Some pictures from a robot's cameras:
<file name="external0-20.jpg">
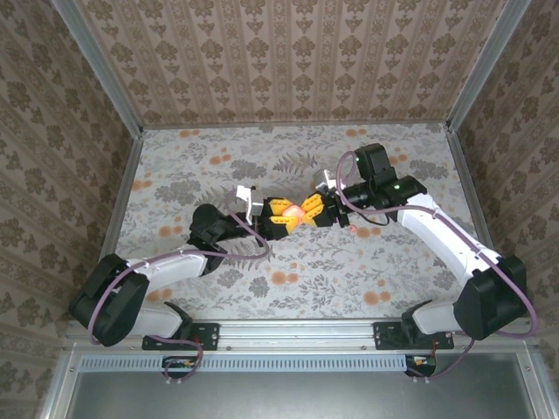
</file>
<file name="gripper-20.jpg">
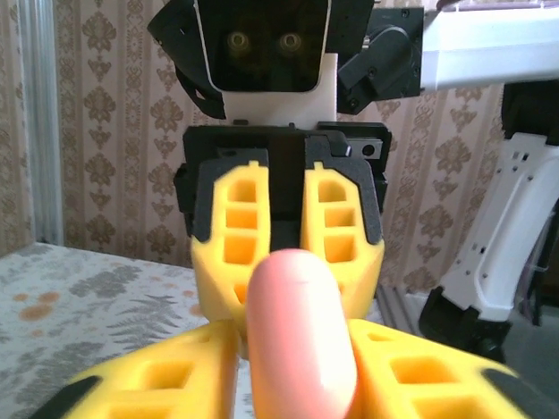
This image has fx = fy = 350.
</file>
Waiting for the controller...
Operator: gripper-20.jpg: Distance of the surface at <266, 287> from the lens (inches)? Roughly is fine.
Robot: 3
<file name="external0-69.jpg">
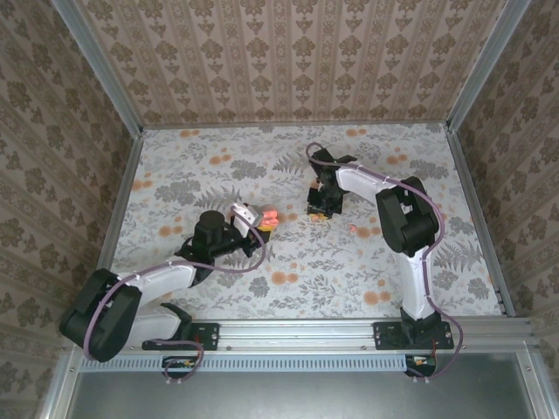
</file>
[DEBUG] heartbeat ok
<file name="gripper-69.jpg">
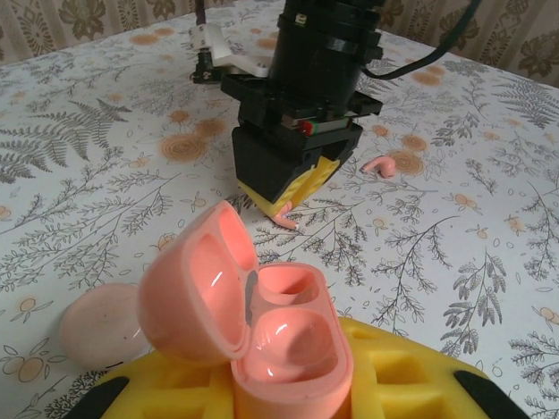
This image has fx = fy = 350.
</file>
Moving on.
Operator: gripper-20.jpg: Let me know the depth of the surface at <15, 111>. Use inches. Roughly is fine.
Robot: 26
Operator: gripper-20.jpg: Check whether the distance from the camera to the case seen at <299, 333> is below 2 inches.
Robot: no
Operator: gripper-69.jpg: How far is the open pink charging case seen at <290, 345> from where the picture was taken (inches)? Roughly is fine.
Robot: 3
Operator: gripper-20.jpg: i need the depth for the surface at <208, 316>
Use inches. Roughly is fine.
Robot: 5
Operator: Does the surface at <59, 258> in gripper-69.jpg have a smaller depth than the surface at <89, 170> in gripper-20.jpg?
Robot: yes
